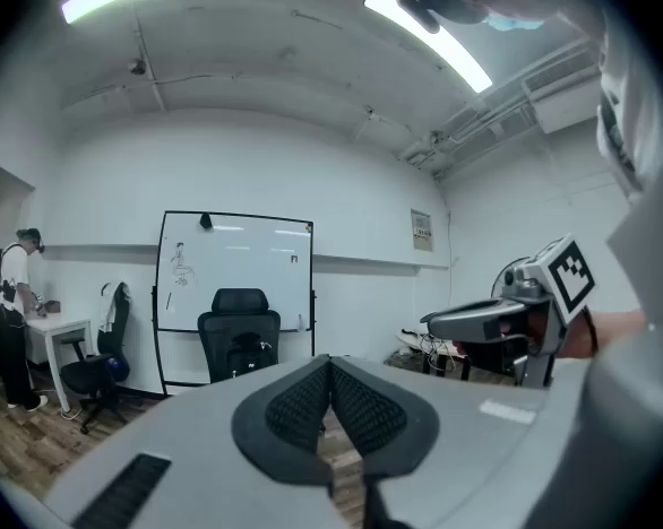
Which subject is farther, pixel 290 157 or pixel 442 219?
pixel 442 219

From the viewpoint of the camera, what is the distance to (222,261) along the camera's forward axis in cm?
110.2

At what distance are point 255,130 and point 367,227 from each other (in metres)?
1.565

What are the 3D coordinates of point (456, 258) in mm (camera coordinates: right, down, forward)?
(1971, -113, 2379)

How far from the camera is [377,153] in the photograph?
6.690 ft

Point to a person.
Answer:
(9, 311)

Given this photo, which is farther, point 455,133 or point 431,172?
point 431,172

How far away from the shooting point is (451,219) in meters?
2.444

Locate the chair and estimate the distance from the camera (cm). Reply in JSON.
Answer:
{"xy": [239, 306], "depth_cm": 99.6}

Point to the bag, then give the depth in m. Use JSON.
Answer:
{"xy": [250, 350], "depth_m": 0.774}

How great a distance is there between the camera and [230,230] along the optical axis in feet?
3.765

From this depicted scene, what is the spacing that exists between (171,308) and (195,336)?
1.201 ft

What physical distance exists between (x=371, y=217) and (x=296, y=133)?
124.0 cm

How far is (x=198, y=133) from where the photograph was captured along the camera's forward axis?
3.868 feet

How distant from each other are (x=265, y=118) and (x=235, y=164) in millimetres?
742

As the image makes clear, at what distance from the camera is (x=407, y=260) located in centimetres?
200.9

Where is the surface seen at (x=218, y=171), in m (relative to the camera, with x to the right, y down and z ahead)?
(-0.974, -0.832, 1.228)

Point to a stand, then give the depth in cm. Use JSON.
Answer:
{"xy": [237, 267], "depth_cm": 114.1}

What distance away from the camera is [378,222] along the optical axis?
187.4cm

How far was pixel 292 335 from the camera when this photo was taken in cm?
133.5
